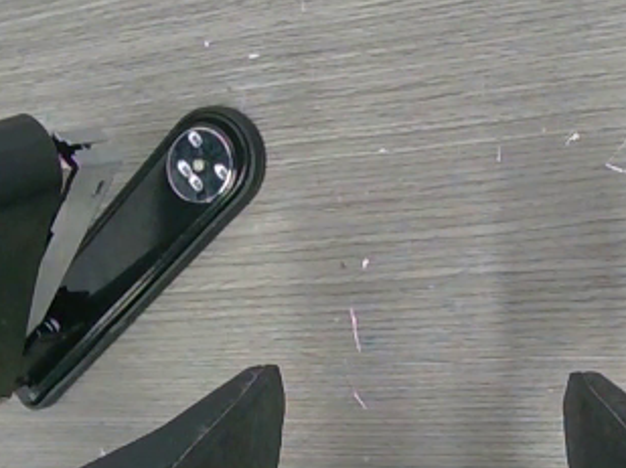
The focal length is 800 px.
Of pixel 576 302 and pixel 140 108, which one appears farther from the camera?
pixel 140 108

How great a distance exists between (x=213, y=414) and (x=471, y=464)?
0.18m

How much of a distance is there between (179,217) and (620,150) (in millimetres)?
168

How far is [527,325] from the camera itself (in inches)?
10.52

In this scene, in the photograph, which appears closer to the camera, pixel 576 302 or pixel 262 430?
pixel 262 430

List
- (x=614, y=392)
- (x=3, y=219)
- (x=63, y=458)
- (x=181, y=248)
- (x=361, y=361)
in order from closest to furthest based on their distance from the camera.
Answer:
1. (x=614, y=392)
2. (x=3, y=219)
3. (x=361, y=361)
4. (x=181, y=248)
5. (x=63, y=458)

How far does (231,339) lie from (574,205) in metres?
0.14

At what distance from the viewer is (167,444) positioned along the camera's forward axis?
105 millimetres

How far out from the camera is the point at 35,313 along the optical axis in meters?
0.30

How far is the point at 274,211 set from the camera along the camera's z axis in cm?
31.2

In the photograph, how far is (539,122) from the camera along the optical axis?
0.873ft

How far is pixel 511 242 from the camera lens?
0.886 feet

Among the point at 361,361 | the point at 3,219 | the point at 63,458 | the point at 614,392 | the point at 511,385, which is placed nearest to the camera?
the point at 614,392

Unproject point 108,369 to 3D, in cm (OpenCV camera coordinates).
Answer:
(-8.5, 5.8, 34.6)

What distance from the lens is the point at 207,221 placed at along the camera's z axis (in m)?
0.32

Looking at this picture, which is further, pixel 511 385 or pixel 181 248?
pixel 181 248

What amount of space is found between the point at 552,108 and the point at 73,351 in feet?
0.71

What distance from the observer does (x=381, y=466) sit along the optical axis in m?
0.29

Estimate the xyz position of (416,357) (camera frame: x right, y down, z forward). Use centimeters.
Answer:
(3.8, 4.5, 28.5)

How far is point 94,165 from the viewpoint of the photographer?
0.26m

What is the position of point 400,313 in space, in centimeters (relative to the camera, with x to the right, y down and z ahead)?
(3.2, 2.9, 28.8)

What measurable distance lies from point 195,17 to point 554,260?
0.557ft

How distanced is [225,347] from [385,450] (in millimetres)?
77
